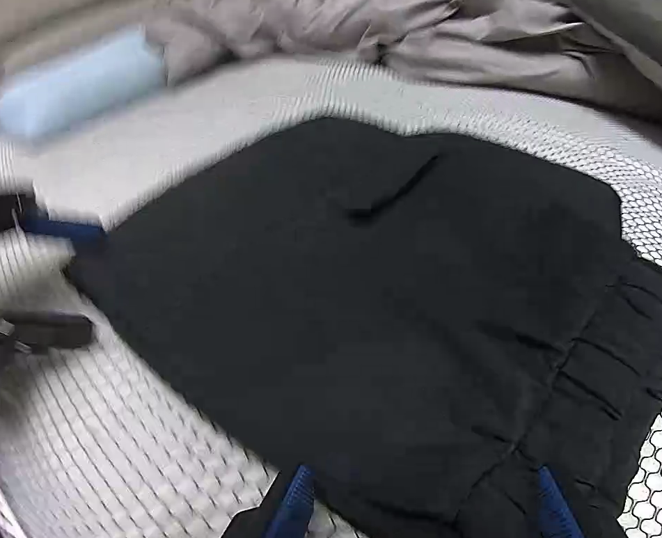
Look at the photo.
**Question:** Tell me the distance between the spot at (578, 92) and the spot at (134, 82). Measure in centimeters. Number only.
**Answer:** 82.1

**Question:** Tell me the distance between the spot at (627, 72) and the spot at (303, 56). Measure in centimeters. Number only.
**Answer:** 63.9

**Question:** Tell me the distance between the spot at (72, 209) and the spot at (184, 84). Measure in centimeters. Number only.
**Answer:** 51.4

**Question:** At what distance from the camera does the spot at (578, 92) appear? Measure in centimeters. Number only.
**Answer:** 58.5

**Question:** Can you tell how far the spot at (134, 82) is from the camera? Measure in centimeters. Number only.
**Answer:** 75.7

